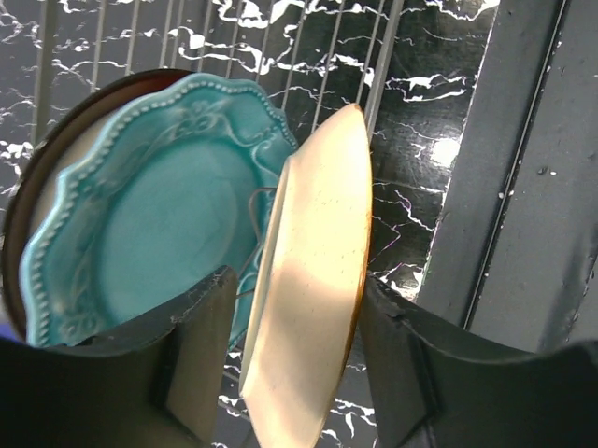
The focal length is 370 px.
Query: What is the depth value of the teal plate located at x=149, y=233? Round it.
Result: 8 in
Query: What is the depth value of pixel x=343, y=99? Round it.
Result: 12 in
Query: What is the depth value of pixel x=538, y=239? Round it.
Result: 10 in
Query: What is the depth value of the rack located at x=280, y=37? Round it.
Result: 12 in
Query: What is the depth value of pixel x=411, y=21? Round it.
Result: 11 in
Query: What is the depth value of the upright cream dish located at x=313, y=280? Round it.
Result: 5 in
